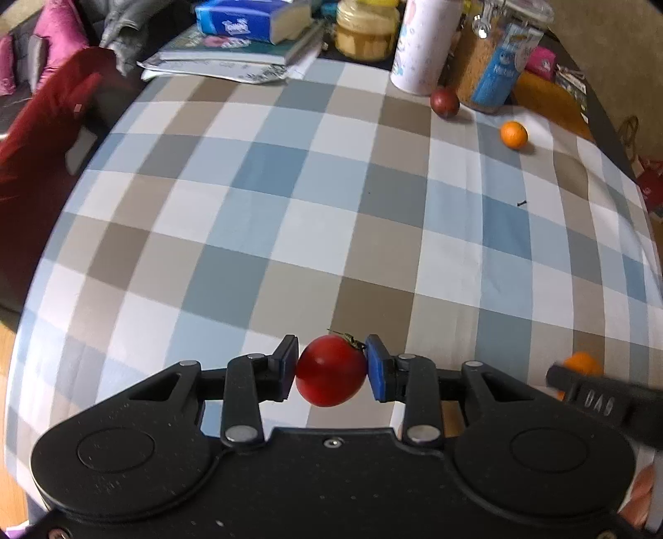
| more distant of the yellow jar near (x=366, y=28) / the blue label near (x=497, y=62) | the yellow jar |
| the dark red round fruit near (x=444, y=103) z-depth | 323mm |
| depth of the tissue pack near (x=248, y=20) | 330mm |
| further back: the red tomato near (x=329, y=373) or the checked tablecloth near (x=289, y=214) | the checked tablecloth |
